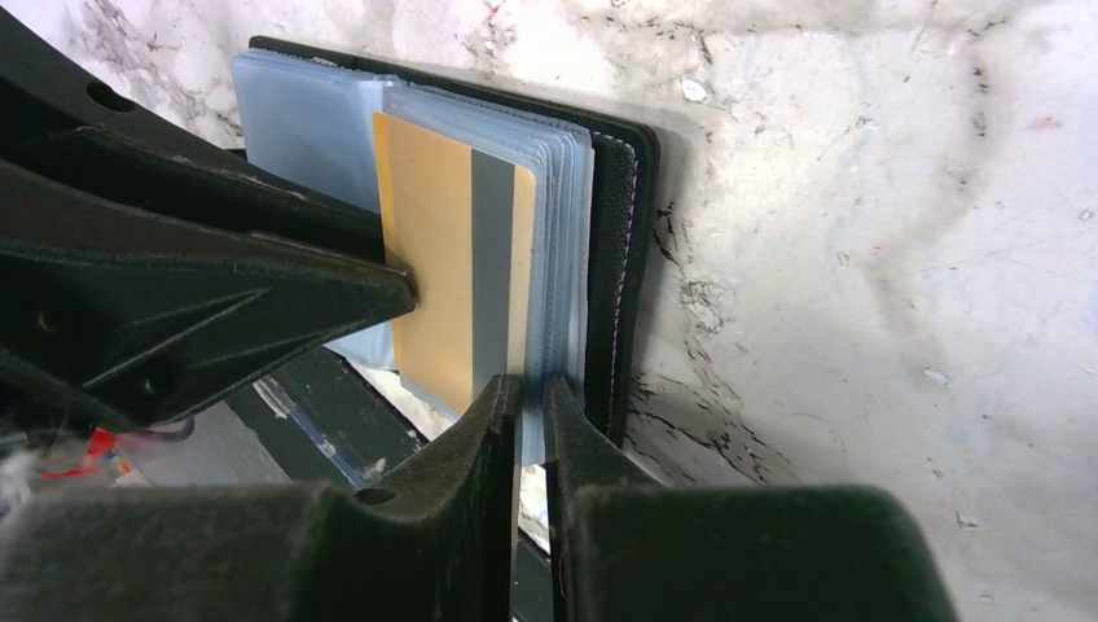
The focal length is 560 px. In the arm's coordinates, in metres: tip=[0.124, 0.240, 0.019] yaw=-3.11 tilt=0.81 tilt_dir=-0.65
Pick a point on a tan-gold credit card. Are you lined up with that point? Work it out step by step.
Tan-gold credit card: pixel (459, 195)
Going straight down, the gripper lands at: (552, 373)
Error right in the picture ~ -0.013 m
Error up in the picture ~ 0.050 m
Picture right, in the arm's axes = (cos(yaw), sin(yaw)) = (cos(-3.11), sin(-3.11)) = (-1.000, -0.032)
Picture up, in the arm's axes = (-sin(yaw), cos(yaw)) = (0.032, -1.000)
Move = error right * picture right + error up * picture up = -0.013 * (-1.000, -0.032) + 0.050 * (0.032, -1.000) = (0.015, -0.050) m
Goal = tip + move = (0.124, 0.240) + (0.015, -0.050) = (0.139, 0.190) m
Distance to move = sqrt(0.015**2 + (-0.050)**2) = 0.052 m
Lined up (within 0.02 m)? 0.052 >= 0.02, so no
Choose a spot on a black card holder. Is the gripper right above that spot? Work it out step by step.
Black card holder: pixel (627, 145)
Going straight down, the gripper lands at: (552, 373)
Error right in the picture ~ 0.027 m
Error up in the picture ~ 0.063 m
Picture right, in the arm's axes = (cos(yaw), sin(yaw)) = (cos(-3.11), sin(-3.11)) = (-1.000, -0.032)
Picture up, in the arm's axes = (-sin(yaw), cos(yaw)) = (0.032, -1.000)
Move = error right * picture right + error up * picture up = 0.027 * (-1.000, -0.032) + 0.063 * (0.032, -1.000) = (-0.025, -0.064) m
Goal = tip + move = (0.124, 0.240) + (-0.025, -0.064) = (0.099, 0.176) m
Distance to move = sqrt((-0.025)**2 + (-0.064)**2) = 0.069 m
Lined up (within 0.02 m)? 0.069 >= 0.02, so no
